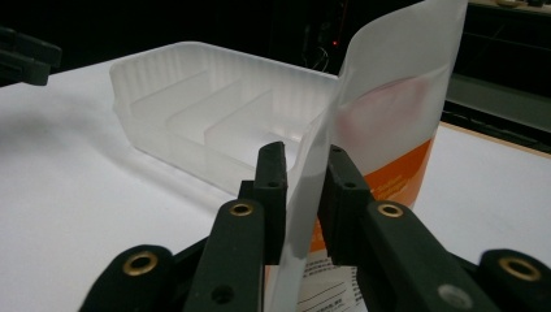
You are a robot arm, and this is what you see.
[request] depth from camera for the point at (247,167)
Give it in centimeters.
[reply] 24 cm.
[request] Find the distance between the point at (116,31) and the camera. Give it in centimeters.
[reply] 96 cm.
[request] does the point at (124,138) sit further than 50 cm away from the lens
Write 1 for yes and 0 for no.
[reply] 0
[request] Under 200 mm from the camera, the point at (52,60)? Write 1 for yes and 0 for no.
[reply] 0
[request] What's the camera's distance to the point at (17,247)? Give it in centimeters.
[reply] 22 cm.
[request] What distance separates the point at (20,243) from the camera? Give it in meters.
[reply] 0.23 m.
